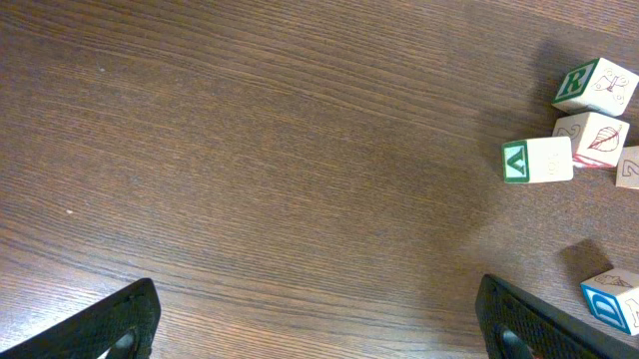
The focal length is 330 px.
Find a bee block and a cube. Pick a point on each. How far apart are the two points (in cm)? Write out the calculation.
Bee block: pixel (595, 131), depth ≈ 21.8 cm
Cube: pixel (600, 84), depth ≈ 21.9 cm
Gap in the image plane ≈ 3.3 cm
Depth gap = 21.9 - 21.8 = 0.1 cm
Total distance = √(gap in the image plane² + depth gap²) = √(3.3² + 0.1²) = 3.3 cm
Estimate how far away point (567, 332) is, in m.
0.07
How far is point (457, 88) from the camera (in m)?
0.25
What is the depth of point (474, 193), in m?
0.25
